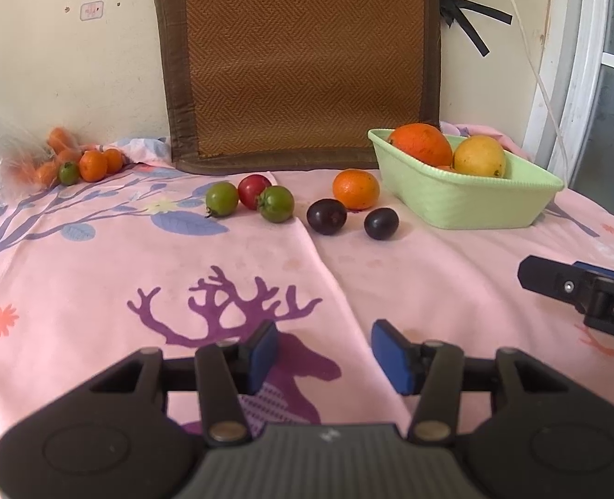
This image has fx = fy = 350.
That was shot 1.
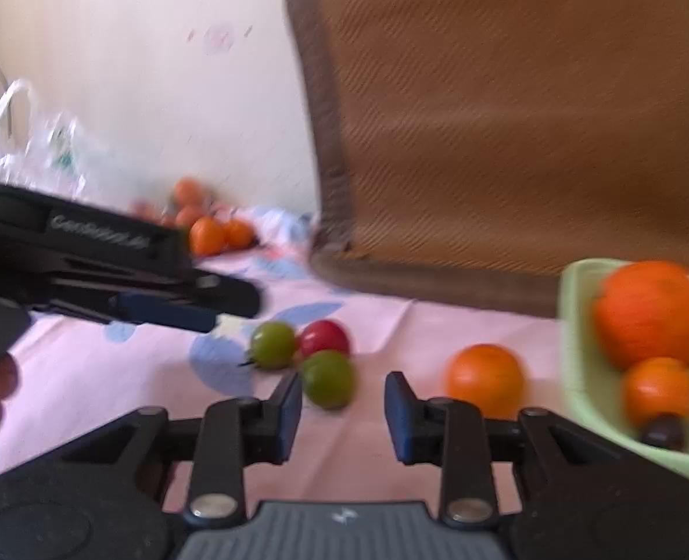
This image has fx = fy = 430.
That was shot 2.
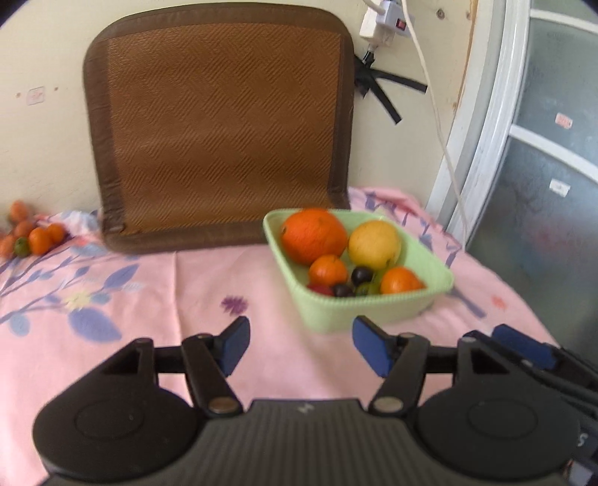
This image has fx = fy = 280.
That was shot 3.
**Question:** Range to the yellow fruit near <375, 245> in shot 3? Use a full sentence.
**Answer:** As far as I can tell, the yellow fruit near <375, 245> in shot 3 is 29.2 cm from the camera.

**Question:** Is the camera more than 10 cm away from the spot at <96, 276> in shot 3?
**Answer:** yes

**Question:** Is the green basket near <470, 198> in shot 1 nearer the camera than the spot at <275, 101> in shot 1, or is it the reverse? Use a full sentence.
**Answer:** Checking the green basket near <470, 198> in shot 1 against the spot at <275, 101> in shot 1, the one with less depth is the green basket near <470, 198> in shot 1.

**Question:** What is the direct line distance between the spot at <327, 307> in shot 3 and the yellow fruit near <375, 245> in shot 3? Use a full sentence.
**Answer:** distance from the spot at <327, 307> in shot 3 to the yellow fruit near <375, 245> in shot 3 is roughly 11.9 cm

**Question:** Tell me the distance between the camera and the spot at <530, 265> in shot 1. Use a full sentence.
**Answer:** In camera coordinates, the spot at <530, 265> in shot 1 has a depth of 15.0 cm.

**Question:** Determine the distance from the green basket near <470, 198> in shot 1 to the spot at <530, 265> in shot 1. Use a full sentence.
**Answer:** A straight line from the green basket near <470, 198> in shot 1 to the spot at <530, 265> in shot 1 would be 11.1 cm long.

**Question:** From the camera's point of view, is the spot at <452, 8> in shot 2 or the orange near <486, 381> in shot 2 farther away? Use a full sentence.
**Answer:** Out of the orange near <486, 381> in shot 2 and the spot at <452, 8> in shot 2, the one further from the camera is the spot at <452, 8> in shot 2.

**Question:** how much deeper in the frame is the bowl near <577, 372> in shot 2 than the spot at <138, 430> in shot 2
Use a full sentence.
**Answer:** The bowl near <577, 372> in shot 2 is more remote from the camera than the spot at <138, 430> in shot 2 by 6.3 cm.

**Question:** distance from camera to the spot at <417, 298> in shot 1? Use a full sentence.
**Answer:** Measured from the camera, the spot at <417, 298> in shot 1 is 19.7 cm away.

